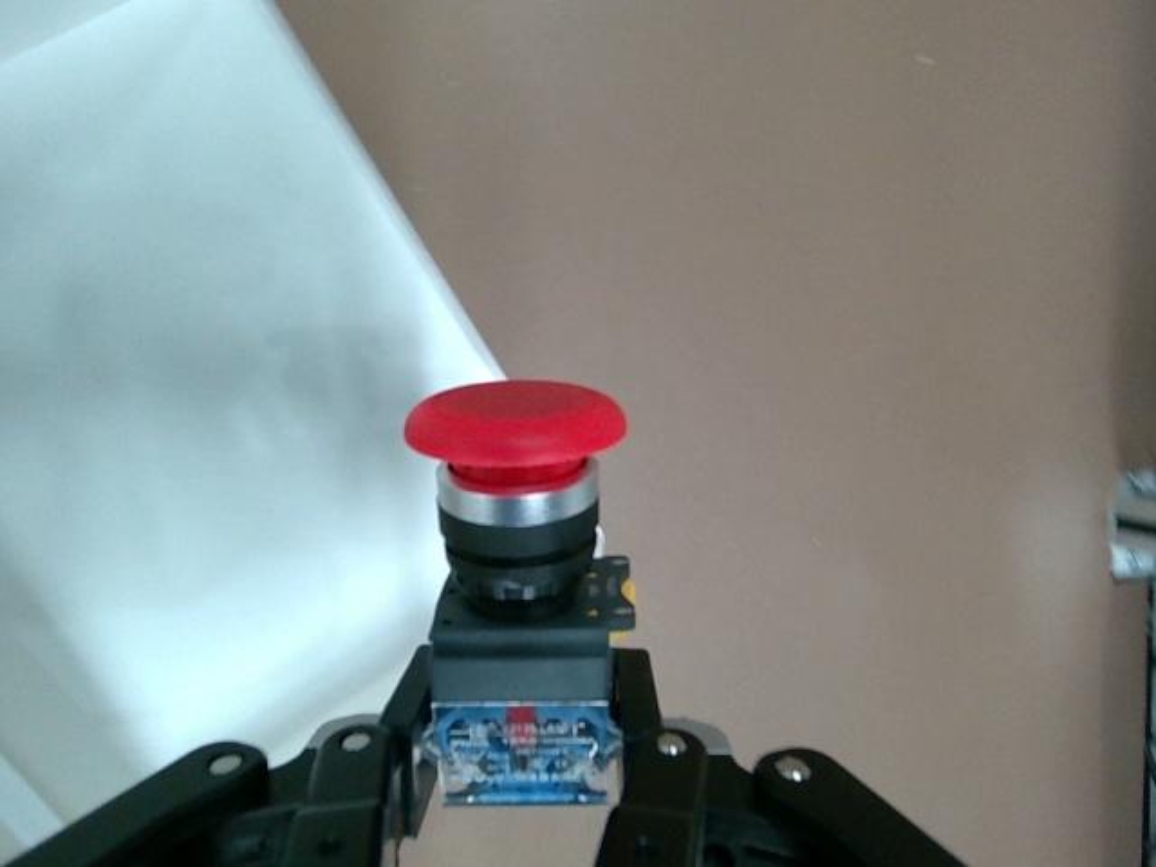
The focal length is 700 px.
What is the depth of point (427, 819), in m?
0.425
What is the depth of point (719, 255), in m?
0.433
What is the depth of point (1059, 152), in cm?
47.6
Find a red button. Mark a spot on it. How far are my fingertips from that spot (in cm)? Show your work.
Where the fingertips would meet: pixel (536, 690), depth ~ 16.4 cm
Red button: pixel (508, 434), depth ~ 11.5 cm
Forward = object depth - fingertip depth = 11.5 - 16.4 = -4.9 cm
Right of the fingertips ~ -0.1 cm
Down from the fingertips ~ -6.0 cm
Straight-line distance = sqrt(forward**2 + right**2 + down**2) = sqrt((-4.9)**2 + (-0.1)**2 + (-6.0)**2) = 7.7 cm
